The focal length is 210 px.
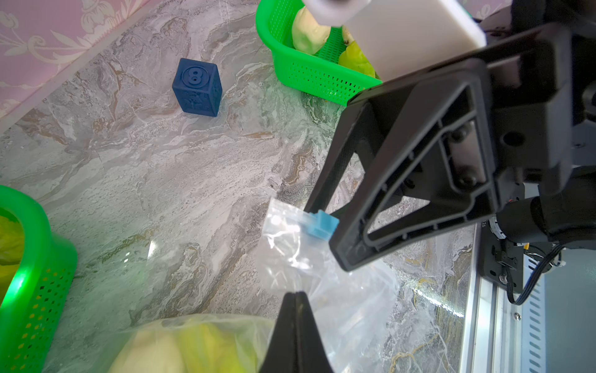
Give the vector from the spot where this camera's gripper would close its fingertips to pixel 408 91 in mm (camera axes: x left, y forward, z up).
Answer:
(-55, 7, 92)

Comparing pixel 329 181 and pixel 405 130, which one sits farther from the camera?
pixel 329 181

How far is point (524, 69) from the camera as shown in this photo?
81 millimetres

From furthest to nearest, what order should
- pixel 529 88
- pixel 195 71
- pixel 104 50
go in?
pixel 104 50, pixel 195 71, pixel 529 88

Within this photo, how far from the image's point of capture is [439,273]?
327mm

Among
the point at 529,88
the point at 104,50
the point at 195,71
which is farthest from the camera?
the point at 104,50

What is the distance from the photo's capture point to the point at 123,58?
0.358 metres

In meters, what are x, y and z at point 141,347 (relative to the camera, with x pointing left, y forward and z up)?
(0.145, 0.196, -0.144)

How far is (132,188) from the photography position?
294mm

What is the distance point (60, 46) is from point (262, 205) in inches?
15.90

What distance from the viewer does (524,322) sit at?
32.2cm

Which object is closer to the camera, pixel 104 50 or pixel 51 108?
pixel 51 108

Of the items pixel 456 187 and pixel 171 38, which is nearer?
pixel 456 187

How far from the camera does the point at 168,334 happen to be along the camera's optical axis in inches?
8.02

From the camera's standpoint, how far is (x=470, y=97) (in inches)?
3.17

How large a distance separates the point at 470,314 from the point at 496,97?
1.180 ft

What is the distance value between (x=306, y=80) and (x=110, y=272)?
0.375m

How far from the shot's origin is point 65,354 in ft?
0.750

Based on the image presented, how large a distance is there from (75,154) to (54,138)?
0.038 m

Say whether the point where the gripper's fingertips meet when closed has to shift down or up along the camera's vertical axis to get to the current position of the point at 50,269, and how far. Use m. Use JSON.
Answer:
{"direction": "down", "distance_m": 0.030}

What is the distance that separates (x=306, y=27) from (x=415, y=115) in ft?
1.186

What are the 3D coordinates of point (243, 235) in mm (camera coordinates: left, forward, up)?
(75, 298, -70)

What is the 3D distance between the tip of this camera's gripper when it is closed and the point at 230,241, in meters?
0.220

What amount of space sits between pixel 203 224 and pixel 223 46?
1.051 ft

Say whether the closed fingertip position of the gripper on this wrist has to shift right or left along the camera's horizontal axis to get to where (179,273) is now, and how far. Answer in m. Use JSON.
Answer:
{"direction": "left", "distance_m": 0.151}

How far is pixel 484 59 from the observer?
91 millimetres

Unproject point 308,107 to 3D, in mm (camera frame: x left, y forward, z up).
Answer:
(-24, 389, 132)
